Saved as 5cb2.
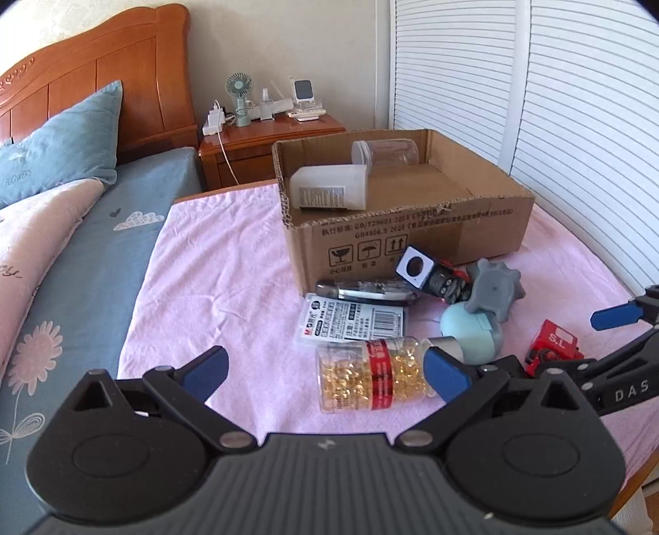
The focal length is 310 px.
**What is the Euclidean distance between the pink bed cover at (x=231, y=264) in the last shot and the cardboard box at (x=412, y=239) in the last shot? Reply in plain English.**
About 186 millimetres apart.

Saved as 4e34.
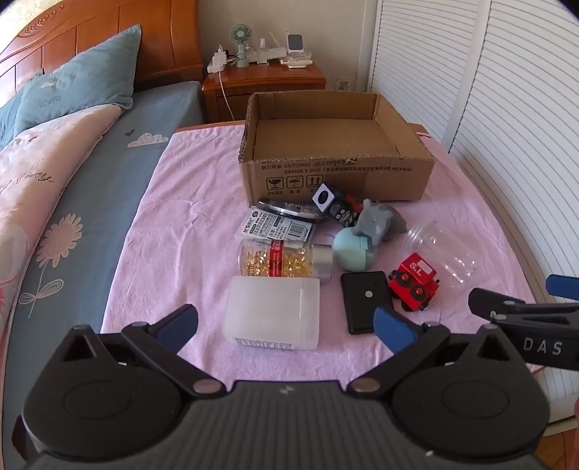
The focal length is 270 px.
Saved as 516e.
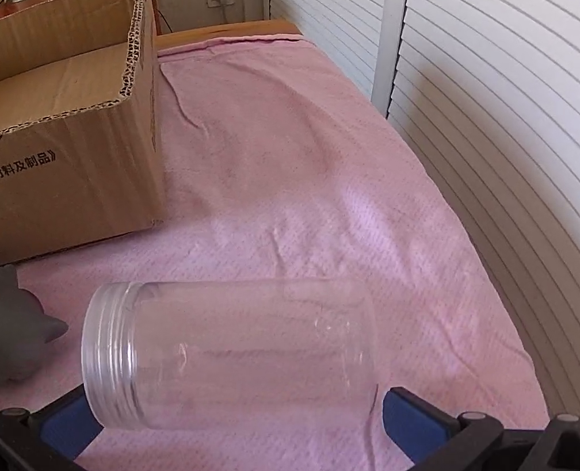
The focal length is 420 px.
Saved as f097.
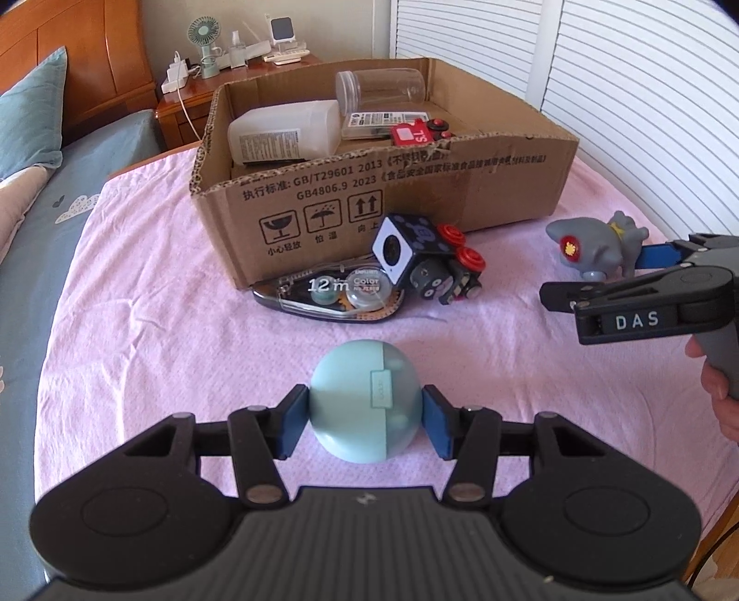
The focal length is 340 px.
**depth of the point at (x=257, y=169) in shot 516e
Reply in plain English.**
Maybe 240 millimetres.

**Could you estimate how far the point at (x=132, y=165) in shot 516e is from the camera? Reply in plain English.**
Depth: 171 millimetres.

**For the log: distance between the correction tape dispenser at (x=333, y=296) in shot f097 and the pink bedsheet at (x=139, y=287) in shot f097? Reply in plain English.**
That's roughly 147 millimetres.

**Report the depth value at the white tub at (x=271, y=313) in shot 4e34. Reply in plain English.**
I'd say 224 millimetres.

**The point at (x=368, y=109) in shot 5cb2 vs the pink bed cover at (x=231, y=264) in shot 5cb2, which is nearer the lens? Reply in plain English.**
That's the pink bed cover at (x=231, y=264) in shot 5cb2.

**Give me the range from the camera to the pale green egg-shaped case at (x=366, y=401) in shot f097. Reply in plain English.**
I'd say 137 millimetres.

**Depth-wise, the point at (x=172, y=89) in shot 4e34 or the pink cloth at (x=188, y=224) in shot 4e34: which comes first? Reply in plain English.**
It's the pink cloth at (x=188, y=224) in shot 4e34.

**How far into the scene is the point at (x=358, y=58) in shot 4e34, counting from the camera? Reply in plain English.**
1150 millimetres.

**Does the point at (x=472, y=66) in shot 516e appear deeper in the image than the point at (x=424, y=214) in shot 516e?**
Yes.

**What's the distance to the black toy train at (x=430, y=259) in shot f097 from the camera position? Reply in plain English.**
It's roughly 175 millimetres from the lens.

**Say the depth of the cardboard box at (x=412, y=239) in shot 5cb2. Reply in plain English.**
Maybe 252 millimetres.

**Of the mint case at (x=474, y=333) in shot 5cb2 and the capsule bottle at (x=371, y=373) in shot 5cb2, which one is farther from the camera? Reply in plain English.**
The mint case, by depth.

